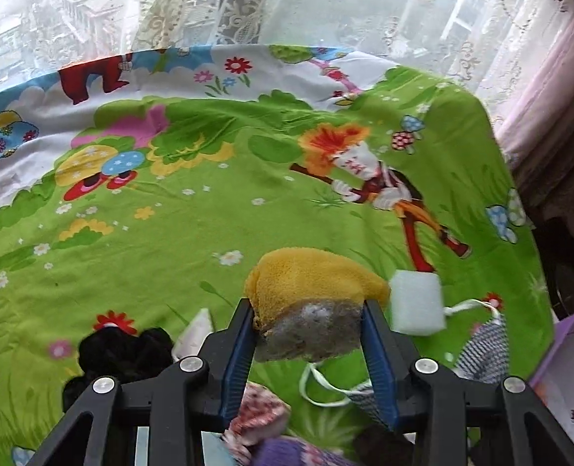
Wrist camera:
Question: Camera distance of the spot at pixel (536, 290)?
Answer: Estimated at 30.8 centimeters.

Question: Camera distance of the spot at pixel (95, 346)?
Answer: Estimated at 19.0 centimeters.

Question: Camera distance of the spot at pixel (299, 85)?
Answer: Estimated at 46.6 centimeters.

Question: Camera distance of the spot at pixel (312, 64)?
Answer: Estimated at 49.0 centimeters.

Question: Camera distance of the spot at pixel (254, 300)?
Answer: Estimated at 12.0 centimeters.

Question: Camera distance of the spot at pixel (167, 226)?
Answer: Estimated at 29.1 centimeters.

